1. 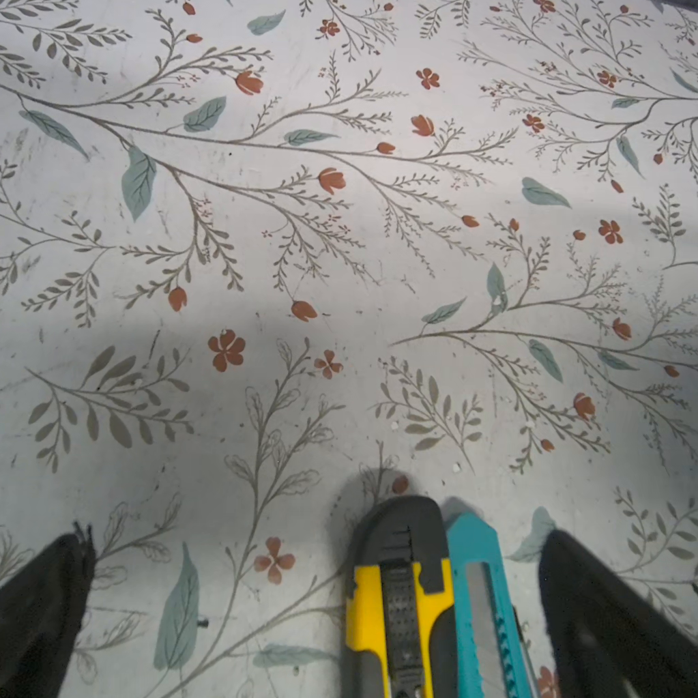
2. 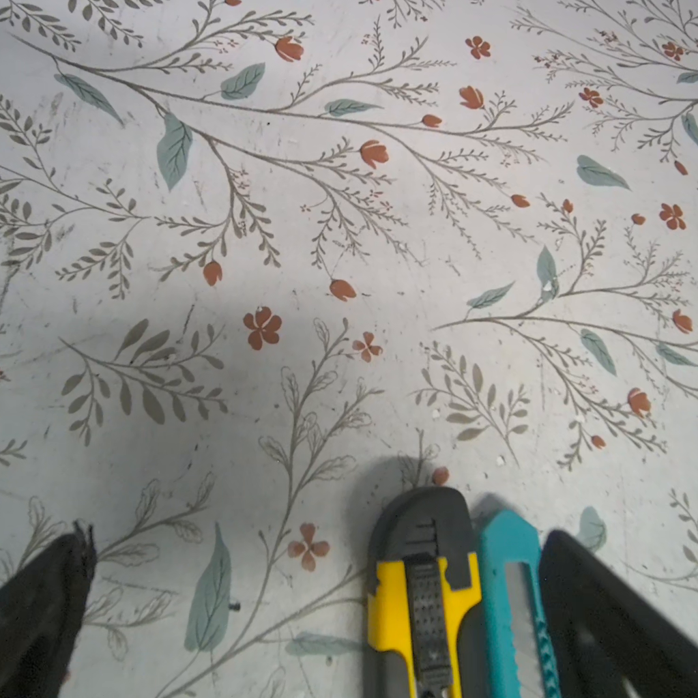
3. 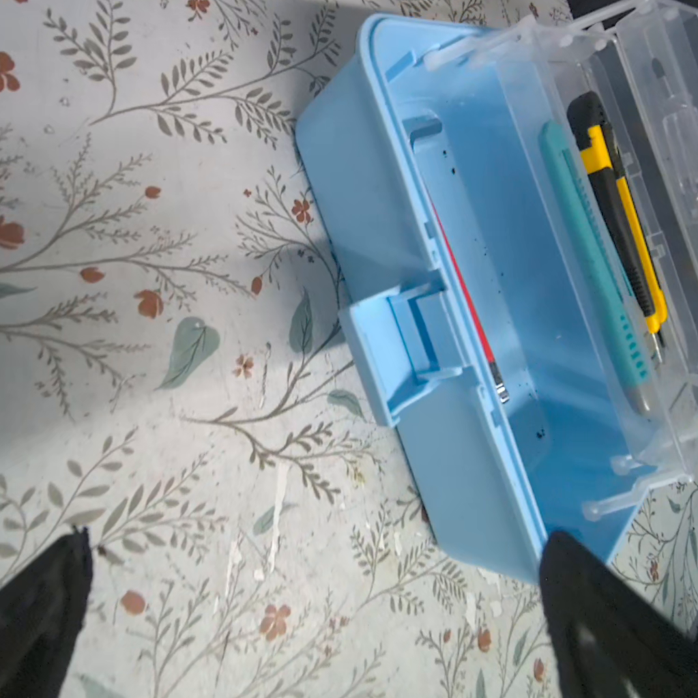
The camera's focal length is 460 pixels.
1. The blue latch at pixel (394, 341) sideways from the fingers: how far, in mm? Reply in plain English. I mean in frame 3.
37 mm right.
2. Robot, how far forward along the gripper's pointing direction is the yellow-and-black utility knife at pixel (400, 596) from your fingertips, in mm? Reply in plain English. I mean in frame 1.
39 mm ahead.
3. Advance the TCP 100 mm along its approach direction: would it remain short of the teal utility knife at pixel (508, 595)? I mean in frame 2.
No.
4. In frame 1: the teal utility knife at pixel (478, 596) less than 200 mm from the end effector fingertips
Yes.
